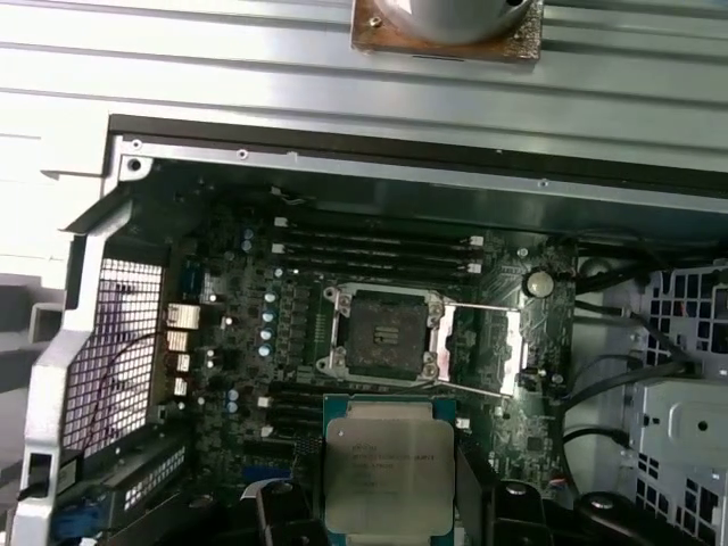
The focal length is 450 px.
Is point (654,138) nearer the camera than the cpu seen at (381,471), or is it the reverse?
The closer one is the cpu seen at (381,471).

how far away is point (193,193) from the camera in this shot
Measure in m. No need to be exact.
Around 0.29 meters.

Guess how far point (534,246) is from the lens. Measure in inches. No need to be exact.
It's roughly 14 inches from the lens.

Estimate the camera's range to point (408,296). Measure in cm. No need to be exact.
It's 35 centimeters away.

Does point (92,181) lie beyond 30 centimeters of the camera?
no

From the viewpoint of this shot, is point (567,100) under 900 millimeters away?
yes

